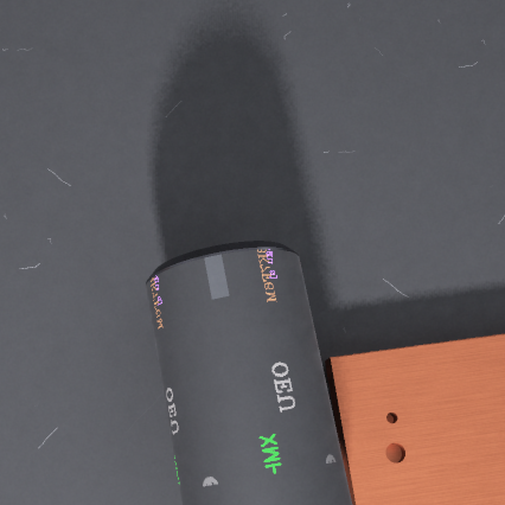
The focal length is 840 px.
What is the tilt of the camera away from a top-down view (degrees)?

16

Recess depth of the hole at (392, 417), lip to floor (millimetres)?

8

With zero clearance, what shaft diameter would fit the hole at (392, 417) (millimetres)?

5

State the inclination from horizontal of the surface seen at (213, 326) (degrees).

17

